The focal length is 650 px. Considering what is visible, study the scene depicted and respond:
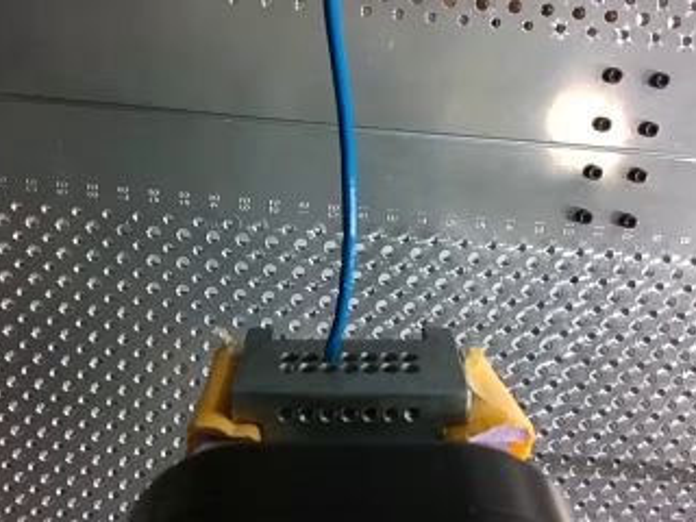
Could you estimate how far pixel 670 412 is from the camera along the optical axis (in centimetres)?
48.8

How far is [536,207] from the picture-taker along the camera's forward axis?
1.453 feet

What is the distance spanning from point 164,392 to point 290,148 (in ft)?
0.659

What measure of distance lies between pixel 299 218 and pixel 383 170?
65mm

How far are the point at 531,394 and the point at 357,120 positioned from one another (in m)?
0.236

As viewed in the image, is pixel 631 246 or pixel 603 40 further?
pixel 631 246

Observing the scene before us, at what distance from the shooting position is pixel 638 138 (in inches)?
16.97

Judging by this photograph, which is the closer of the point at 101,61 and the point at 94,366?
the point at 101,61

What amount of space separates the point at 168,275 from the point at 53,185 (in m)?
0.094

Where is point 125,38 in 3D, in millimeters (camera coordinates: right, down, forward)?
(-138, -138, 408)

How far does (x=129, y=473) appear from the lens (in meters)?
0.494

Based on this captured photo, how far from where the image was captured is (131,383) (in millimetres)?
474

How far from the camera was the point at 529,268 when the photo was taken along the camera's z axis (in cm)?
45.5

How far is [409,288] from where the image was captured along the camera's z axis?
0.457 m

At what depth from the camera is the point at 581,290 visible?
18.11 inches

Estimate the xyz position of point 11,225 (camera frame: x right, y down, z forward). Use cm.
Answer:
(-22.6, -2.4, 43.9)

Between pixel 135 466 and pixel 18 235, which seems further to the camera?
pixel 135 466
